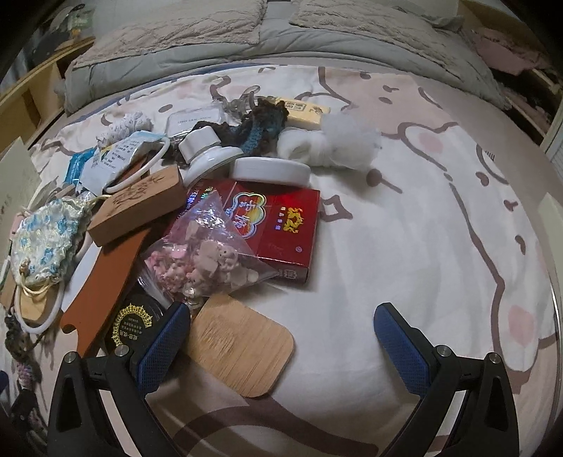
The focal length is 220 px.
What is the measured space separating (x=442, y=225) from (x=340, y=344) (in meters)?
0.13

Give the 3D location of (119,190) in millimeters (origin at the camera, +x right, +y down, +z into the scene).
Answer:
(-137, -44, 141)

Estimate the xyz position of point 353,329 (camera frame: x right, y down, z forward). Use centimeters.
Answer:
(3.8, 4.7, 10.7)

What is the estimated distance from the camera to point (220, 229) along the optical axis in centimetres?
10.4

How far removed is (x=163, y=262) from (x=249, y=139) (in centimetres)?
10.8

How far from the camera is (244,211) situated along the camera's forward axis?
123mm

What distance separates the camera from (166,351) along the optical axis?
7.6 centimetres

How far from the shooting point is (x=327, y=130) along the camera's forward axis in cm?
14.5

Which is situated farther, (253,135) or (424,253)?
(253,135)

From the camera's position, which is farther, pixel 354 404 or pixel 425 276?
pixel 425 276

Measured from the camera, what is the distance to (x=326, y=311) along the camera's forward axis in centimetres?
11.2

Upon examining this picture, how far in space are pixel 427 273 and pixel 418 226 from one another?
39 millimetres

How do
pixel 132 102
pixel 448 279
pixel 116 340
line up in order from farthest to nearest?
pixel 132 102 → pixel 448 279 → pixel 116 340

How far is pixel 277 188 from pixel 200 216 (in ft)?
0.17

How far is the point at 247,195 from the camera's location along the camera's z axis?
0.13 metres

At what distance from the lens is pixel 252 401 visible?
8.7 cm

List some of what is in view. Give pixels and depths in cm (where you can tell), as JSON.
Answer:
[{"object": "patterned bedsheet", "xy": [405, 218], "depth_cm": 14.6}, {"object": "bamboo lid", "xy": [239, 345], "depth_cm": 9.7}, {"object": "clear bag", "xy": [204, 253]}]

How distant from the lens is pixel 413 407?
79mm
